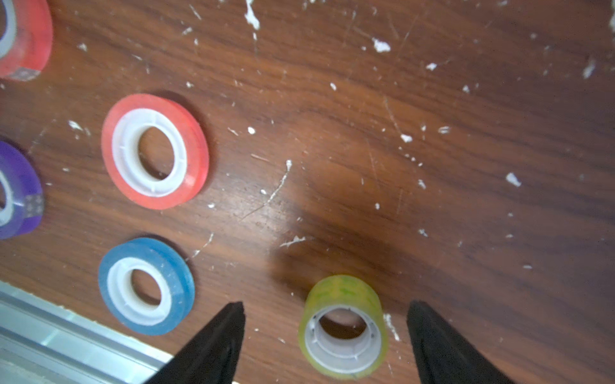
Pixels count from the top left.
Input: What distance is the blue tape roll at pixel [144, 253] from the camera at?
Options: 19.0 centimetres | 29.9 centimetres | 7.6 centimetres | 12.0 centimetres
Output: 12.0 centimetres
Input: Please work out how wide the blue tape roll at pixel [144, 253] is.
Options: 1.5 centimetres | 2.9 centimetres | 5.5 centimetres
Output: 5.5 centimetres
